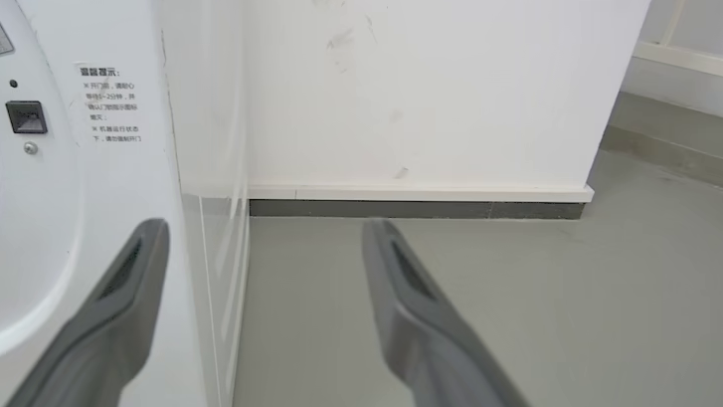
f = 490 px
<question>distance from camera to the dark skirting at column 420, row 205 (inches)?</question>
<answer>41.9 inches</answer>
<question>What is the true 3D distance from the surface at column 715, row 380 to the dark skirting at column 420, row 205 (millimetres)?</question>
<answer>531 millimetres</answer>
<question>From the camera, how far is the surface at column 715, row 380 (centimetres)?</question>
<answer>80.9 centimetres</answer>
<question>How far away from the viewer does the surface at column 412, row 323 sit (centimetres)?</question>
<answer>9.0 centimetres</answer>
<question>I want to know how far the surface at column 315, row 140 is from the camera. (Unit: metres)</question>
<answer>0.970 metres</answer>
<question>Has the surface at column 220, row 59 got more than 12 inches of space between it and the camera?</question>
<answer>Yes</answer>
